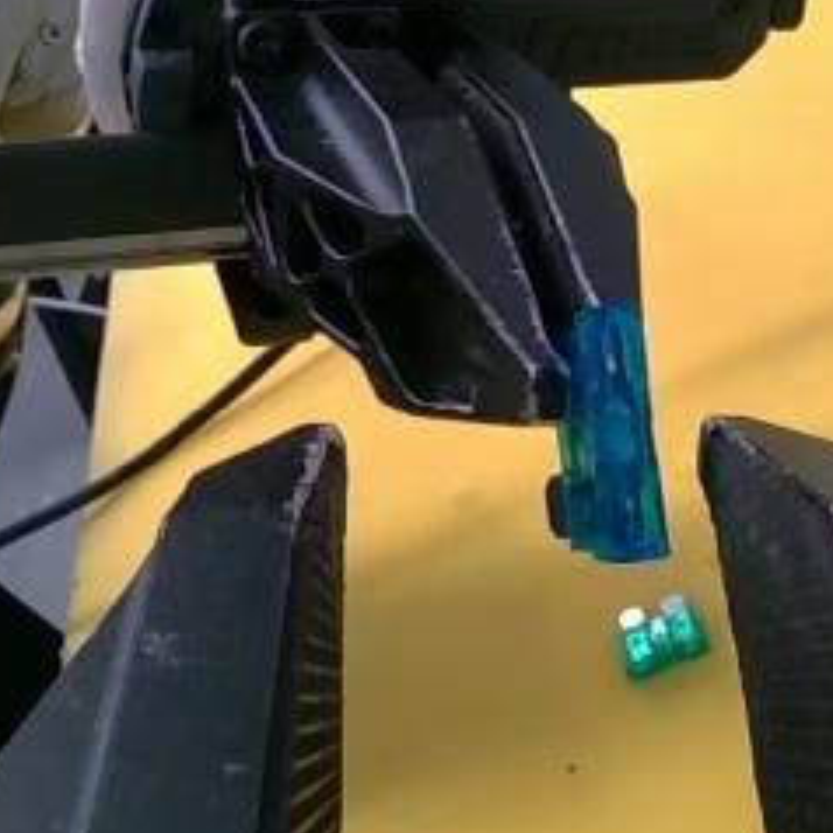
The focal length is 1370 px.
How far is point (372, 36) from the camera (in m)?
0.15
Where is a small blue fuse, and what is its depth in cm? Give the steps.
Location: (607, 432)
Endpoints: (583, 308), (613, 562)
Size in the image = sqrt((613 - 583)^2 + (562 - 308)^2) = 256 px
Physical size ≈ 1.8 cm
Depth = focal length * physical size / size in the image = 1370 * 1.8 / 256 = 9.6 cm
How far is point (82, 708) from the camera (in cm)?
6.6
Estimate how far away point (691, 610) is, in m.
0.29
